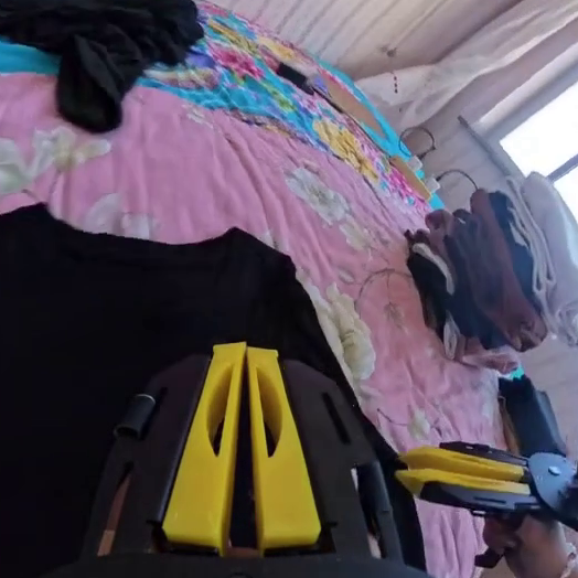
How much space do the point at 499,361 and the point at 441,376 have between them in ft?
0.765

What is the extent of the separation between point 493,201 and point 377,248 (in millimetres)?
316

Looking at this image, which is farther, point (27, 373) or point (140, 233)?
point (140, 233)

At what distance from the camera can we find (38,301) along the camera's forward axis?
0.202 metres

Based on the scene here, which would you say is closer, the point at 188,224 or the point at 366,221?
the point at 188,224

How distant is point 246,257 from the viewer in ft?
1.190

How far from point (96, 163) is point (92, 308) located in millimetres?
192

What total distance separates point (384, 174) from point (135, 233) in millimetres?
916

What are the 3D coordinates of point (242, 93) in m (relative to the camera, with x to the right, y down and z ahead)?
(-0.099, -0.478, 0.679)

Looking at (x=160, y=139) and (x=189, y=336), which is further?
(x=160, y=139)

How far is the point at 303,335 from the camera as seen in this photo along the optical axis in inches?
14.11

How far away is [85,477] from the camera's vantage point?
163mm

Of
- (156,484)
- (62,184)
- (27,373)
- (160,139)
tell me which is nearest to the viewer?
(156,484)

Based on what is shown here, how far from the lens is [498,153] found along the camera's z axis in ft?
5.830

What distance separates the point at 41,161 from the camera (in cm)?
26.5

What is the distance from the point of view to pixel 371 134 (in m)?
1.198

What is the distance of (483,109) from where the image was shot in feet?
5.732

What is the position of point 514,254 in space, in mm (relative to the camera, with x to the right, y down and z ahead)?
(458, -88, 548)

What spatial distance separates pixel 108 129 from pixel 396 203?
0.782 meters

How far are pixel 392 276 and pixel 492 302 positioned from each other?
8.66 inches

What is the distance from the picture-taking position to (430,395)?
49.8cm

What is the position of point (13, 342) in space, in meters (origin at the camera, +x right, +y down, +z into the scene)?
(-0.209, 0.032, 0.175)

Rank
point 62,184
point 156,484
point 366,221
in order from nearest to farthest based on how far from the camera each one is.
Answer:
point 156,484 < point 62,184 < point 366,221
